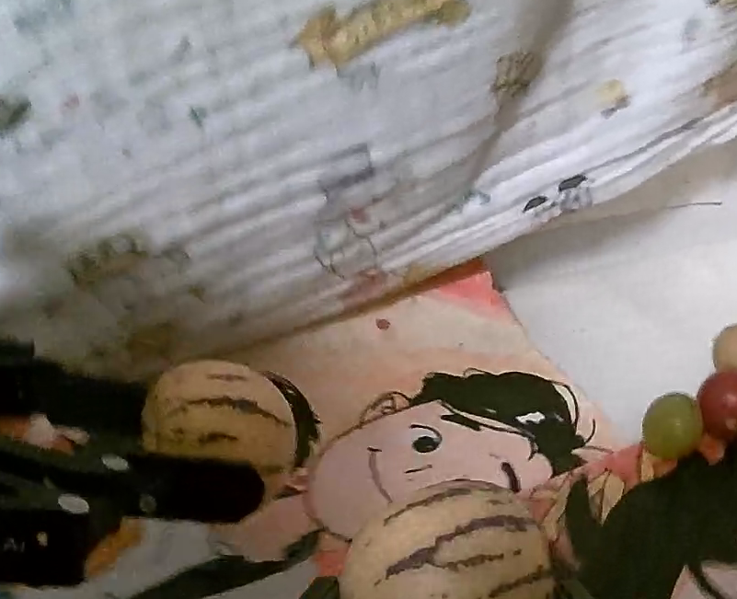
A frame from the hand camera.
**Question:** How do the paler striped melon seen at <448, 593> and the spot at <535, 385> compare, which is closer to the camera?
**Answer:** paler striped melon seen at <448, 593>

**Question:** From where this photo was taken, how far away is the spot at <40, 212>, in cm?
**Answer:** 24.9

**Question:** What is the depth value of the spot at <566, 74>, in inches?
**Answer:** 11.6

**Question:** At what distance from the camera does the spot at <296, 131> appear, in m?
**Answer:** 0.264

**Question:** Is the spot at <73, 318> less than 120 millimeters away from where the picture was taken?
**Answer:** No

